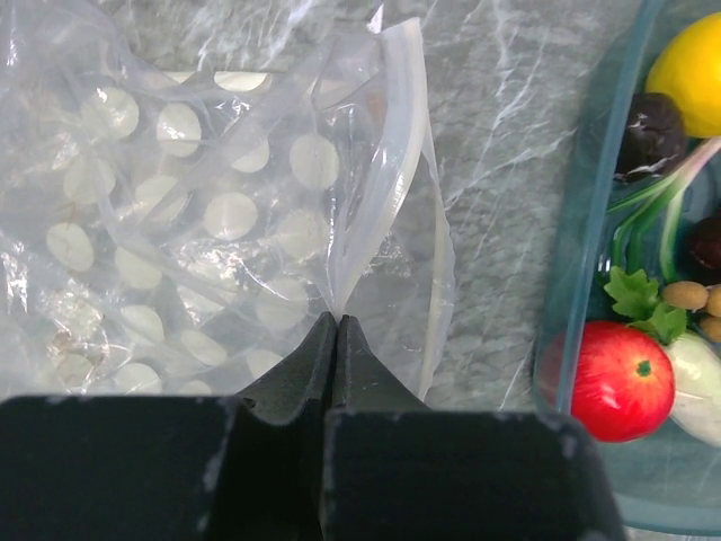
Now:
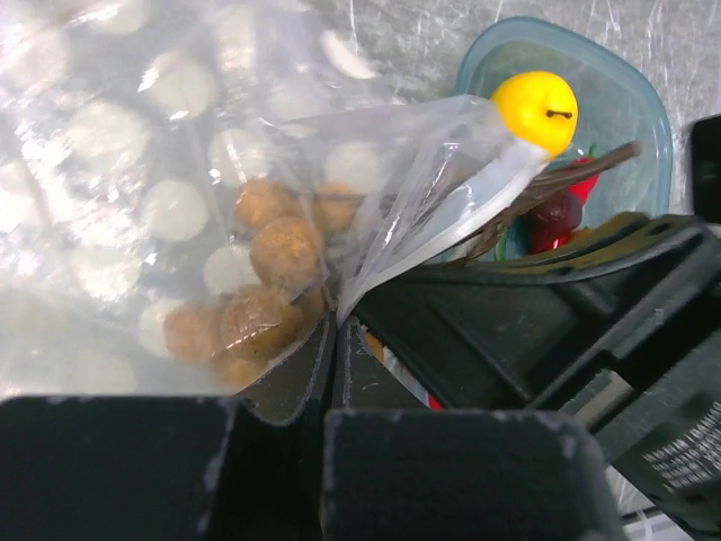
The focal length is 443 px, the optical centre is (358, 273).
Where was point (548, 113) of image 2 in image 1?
out of view
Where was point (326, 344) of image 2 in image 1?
on the gripper
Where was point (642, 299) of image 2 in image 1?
out of view
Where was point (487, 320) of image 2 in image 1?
moved
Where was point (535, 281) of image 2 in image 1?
moved
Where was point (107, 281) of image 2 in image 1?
[223, 265]
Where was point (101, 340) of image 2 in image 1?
[217, 326]
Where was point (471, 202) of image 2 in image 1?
moved
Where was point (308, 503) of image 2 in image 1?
on the gripper
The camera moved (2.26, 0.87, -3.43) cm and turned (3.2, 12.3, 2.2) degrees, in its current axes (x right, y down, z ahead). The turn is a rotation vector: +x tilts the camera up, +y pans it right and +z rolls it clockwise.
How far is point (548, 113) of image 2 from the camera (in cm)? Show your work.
In image 1: out of view, so can't triangulate
Depth by eye ~ 35.9 cm
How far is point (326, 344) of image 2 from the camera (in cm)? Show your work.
In image 1: it moves with the camera, so can't triangulate
Depth by eye ~ 11.3 cm
